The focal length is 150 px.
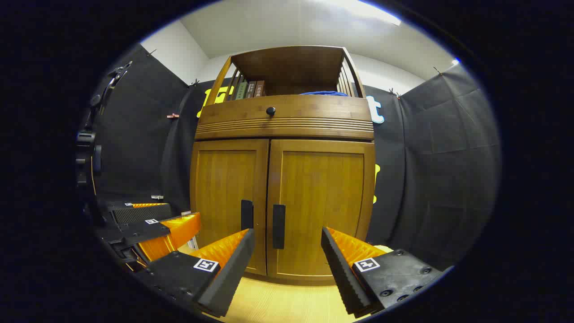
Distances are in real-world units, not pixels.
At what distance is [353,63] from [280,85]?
0.525 metres

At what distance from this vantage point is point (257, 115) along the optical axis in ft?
1.230

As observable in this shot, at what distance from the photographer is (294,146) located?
13.81 inches

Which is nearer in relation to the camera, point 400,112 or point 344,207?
point 344,207

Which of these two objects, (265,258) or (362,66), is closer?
(265,258)

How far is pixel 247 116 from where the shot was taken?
1.239ft

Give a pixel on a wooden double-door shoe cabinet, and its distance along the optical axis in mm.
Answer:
(284,125), 361 mm

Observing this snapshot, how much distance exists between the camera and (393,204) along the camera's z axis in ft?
2.748

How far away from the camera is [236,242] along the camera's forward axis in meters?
0.111

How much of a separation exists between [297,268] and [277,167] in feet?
1.151

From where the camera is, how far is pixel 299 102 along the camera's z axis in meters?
0.369

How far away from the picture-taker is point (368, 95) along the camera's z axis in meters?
0.933

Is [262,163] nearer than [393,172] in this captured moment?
Yes

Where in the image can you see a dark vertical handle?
(246, 214)

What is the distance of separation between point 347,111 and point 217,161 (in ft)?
1.302

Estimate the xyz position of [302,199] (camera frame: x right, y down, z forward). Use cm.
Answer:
(3.4, 9.5, 33.9)

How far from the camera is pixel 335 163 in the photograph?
334 mm

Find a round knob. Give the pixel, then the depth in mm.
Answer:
(270, 111), 349 mm

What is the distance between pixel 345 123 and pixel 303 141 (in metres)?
0.126

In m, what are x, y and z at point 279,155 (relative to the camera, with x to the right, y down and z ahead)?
(-0.022, -0.027, 0.354)
